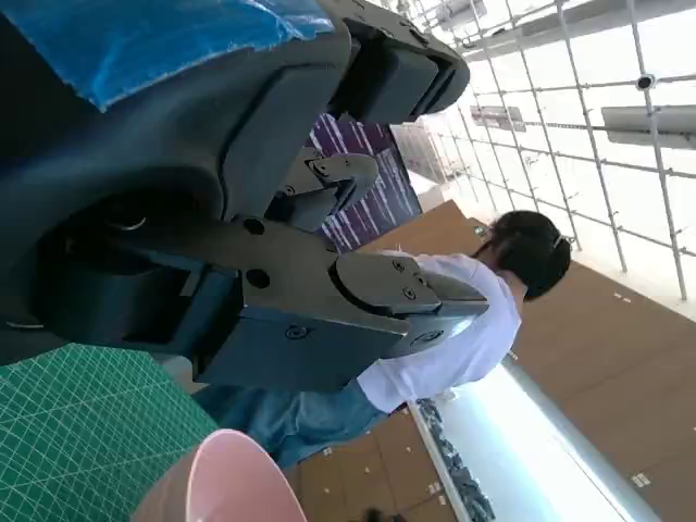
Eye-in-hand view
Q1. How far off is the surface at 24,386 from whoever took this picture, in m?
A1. 0.298

